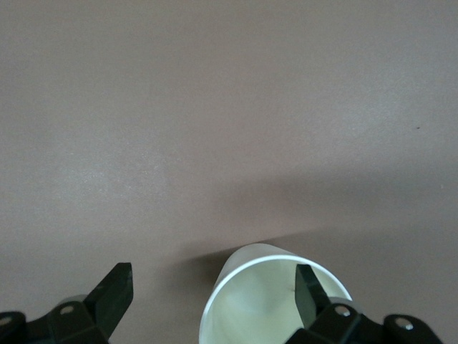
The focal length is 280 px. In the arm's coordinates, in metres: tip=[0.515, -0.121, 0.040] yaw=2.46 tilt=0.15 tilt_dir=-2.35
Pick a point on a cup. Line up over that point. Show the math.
Cup: at (250, 308)
Where the gripper would land: (213, 280)
Error right in the image ≈ 0.024 m
Error up in the image ≈ -0.035 m
Image right, in the arm's axes = (cos(yaw), sin(yaw)) = (cos(2.46), sin(2.46)) = (-0.777, 0.630)
Image up, in the arm's axes = (-sin(yaw), cos(yaw)) = (-0.630, -0.777)
Move = error right * image right + error up * image up = 0.024 * (-0.777, 0.630) + (-0.035) * (-0.630, -0.777) = (0.003, 0.042) m
New position = tip + move = (0.515, -0.121) + (0.003, 0.042) = (0.518, -0.079) m
Distance to move = sqrt(0.003^2 + 0.042^2) = 0.042 m
Lined up before moving (within 0.02 m)? 0.042 >= 0.02, so no
